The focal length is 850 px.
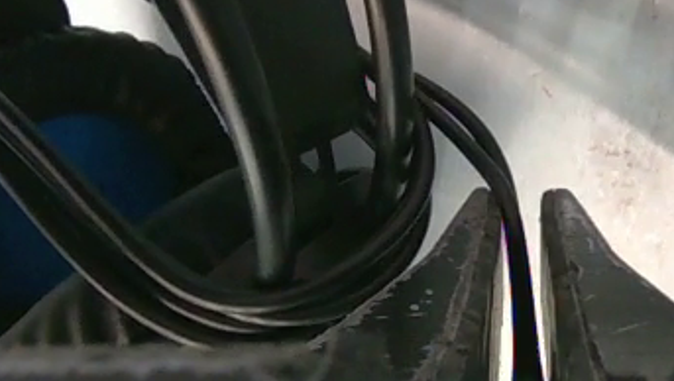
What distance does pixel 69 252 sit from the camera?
0.159m

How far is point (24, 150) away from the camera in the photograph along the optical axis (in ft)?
0.540

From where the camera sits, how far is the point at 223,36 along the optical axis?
0.116 m

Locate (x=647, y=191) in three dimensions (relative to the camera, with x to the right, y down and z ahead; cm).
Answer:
(6.1, 0.1, 15.9)

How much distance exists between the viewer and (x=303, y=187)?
14.5 centimetres

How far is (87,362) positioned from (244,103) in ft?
0.278

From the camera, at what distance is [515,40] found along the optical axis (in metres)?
0.172

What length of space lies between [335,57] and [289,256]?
0.032 meters

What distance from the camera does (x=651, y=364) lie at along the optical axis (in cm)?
7.3

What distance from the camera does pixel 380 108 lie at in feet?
0.464

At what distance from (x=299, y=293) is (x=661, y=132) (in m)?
0.072

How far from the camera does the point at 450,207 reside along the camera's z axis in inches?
8.28

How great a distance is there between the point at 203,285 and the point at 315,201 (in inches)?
0.89

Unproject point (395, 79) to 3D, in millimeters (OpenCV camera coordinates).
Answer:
(10, -18, 138)

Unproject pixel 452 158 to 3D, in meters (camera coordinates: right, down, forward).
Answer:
(0.028, -0.008, 0.202)

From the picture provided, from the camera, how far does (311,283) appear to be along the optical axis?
145mm
